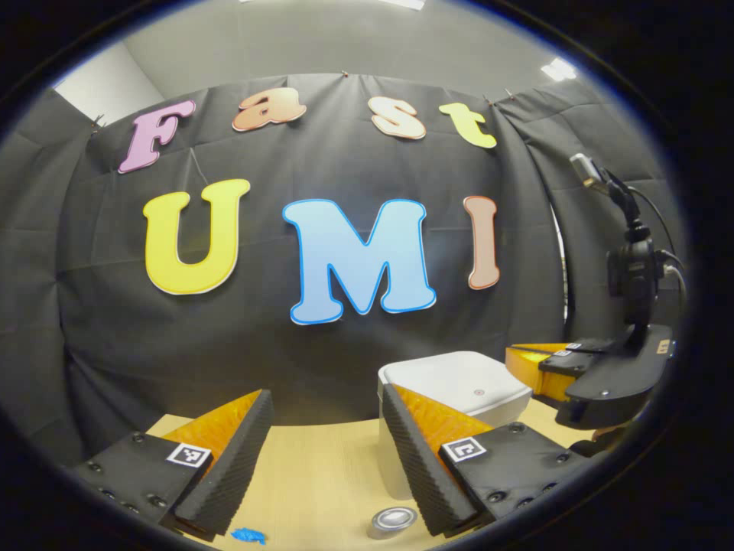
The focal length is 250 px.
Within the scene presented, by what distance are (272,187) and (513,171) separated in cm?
96.4

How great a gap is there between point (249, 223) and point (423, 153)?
61.5cm

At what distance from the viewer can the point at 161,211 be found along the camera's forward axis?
493mm

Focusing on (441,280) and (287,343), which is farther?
(441,280)

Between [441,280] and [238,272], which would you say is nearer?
[238,272]

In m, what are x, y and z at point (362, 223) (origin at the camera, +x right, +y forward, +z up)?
(-0.008, 0.649, 0.158)

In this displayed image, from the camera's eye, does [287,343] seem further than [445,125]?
No

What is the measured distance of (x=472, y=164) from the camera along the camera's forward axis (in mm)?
779

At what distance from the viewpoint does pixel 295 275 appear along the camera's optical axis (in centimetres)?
58.1

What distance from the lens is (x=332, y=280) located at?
601mm

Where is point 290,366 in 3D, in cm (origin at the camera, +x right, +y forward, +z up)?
(-18.8, 56.4, -26.5)

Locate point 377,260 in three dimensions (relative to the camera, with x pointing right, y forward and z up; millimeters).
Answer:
(27, 627, 43)

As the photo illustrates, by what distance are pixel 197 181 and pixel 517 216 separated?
111.9cm

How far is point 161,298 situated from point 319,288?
0.44 m

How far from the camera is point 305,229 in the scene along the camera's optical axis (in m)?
0.59

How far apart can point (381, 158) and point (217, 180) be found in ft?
1.62

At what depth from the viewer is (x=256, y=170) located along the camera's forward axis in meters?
0.58

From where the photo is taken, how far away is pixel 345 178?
646 millimetres

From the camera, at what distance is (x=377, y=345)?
62.0 centimetres

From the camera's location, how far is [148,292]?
0.47 metres

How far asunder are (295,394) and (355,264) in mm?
425
